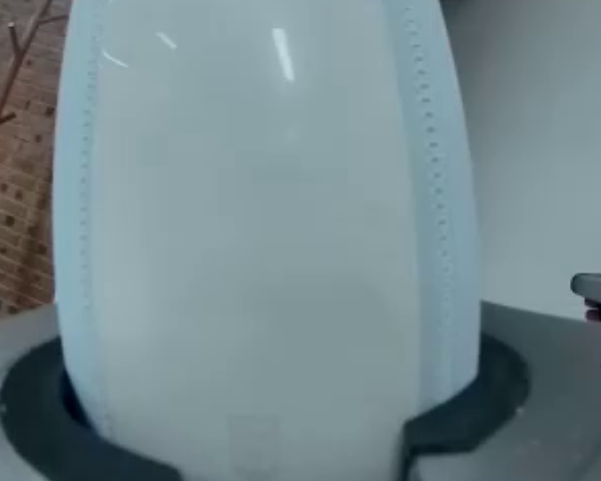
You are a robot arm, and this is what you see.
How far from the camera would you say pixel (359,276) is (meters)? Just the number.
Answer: 0.073
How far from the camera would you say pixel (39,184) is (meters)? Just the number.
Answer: 0.970
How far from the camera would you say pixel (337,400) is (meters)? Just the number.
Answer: 0.078
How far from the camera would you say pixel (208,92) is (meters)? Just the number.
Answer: 0.063
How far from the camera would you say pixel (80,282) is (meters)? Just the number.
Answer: 0.066
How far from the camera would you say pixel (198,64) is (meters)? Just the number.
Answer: 0.061
